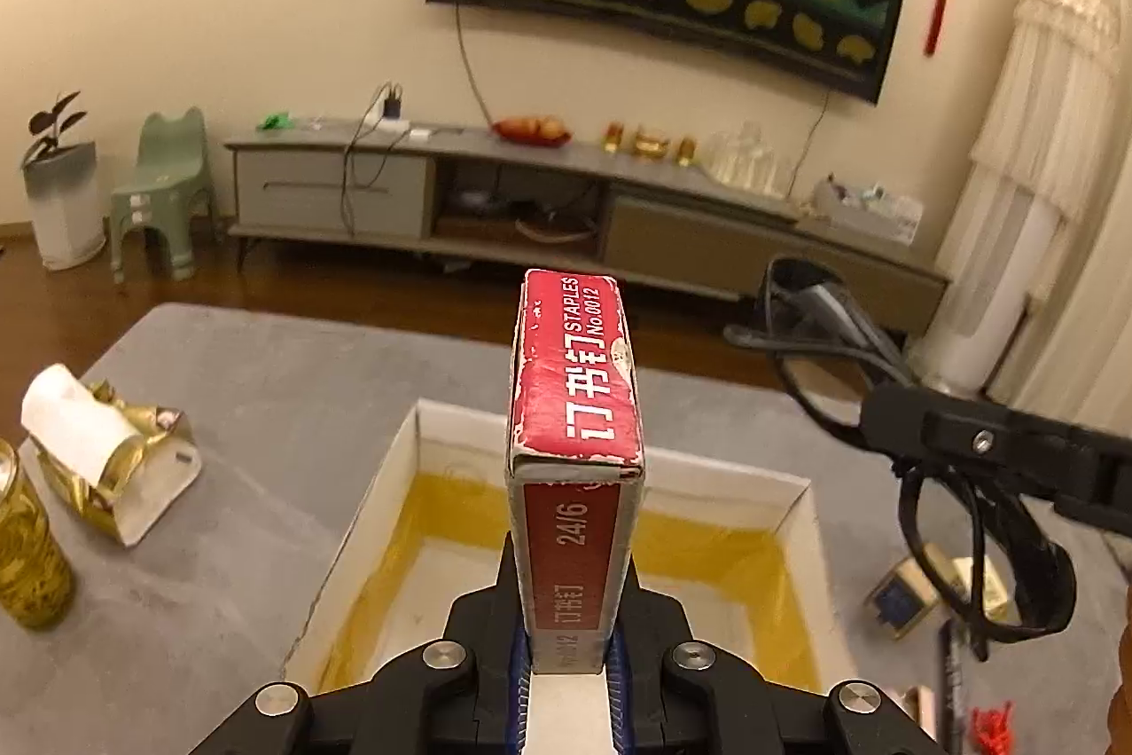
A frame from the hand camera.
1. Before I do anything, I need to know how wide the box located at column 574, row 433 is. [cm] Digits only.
1.5
